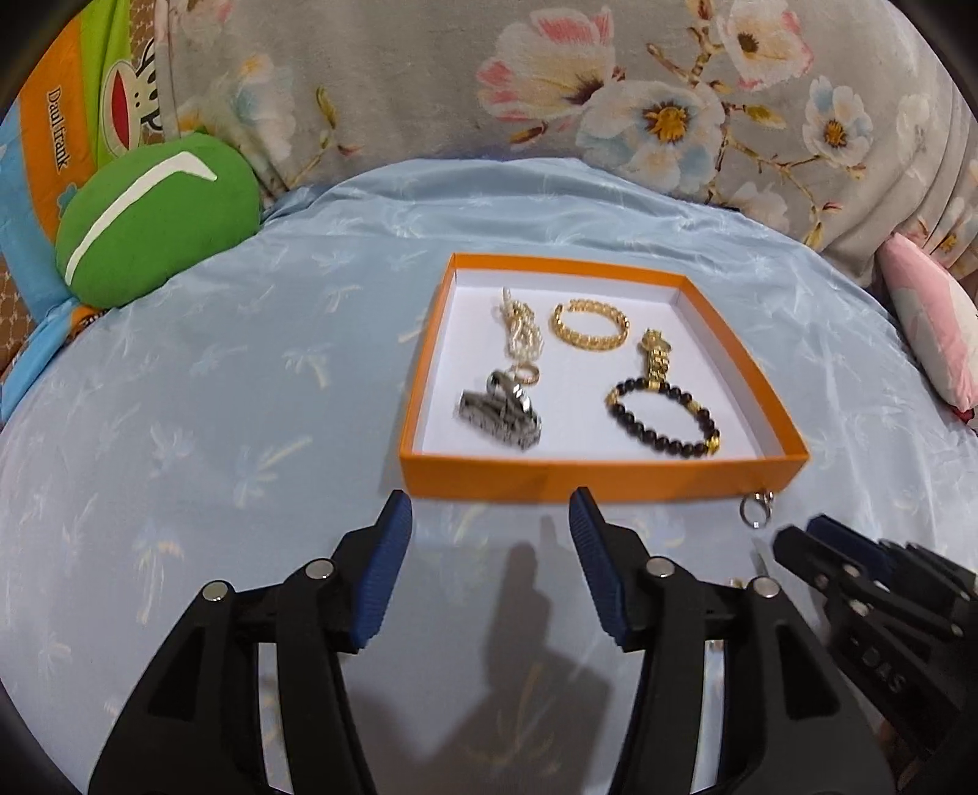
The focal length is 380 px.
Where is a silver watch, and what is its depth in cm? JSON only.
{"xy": [502, 413], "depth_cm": 19.0}
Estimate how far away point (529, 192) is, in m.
0.407
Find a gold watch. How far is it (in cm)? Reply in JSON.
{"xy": [656, 355], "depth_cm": 23.7}
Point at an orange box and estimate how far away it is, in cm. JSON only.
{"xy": [606, 480], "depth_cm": 14.9}
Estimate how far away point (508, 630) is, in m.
0.120
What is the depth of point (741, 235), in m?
0.406
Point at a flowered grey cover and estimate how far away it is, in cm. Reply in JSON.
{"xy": [551, 80], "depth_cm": 35.2}
